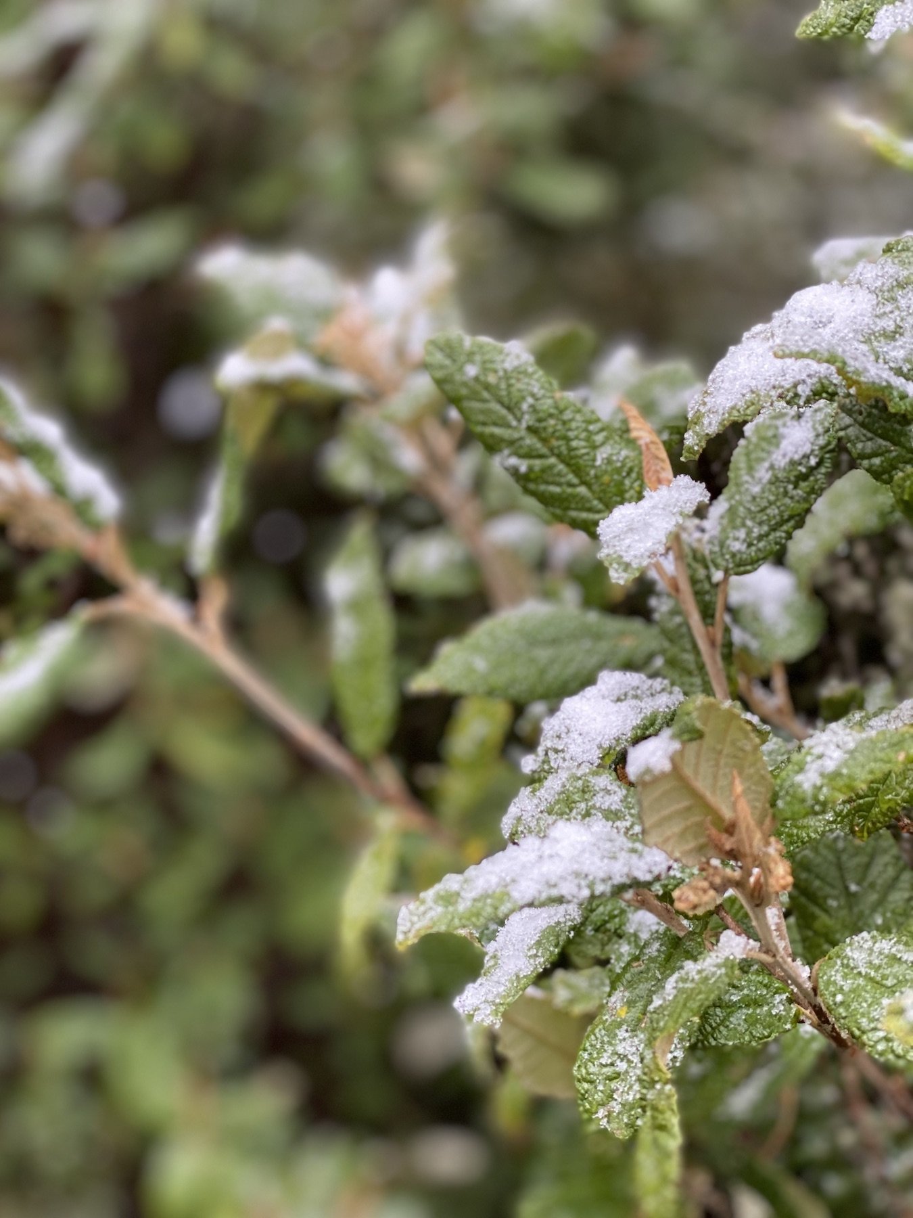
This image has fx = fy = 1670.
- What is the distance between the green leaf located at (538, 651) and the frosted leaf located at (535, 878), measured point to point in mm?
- 82 mm
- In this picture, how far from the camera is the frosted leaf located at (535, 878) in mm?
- 240 mm
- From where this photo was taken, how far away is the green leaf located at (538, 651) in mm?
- 315 mm
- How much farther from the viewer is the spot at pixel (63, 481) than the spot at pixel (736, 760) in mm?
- 115 mm
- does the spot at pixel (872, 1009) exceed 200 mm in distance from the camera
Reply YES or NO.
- YES
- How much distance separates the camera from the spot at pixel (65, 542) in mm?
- 365 mm
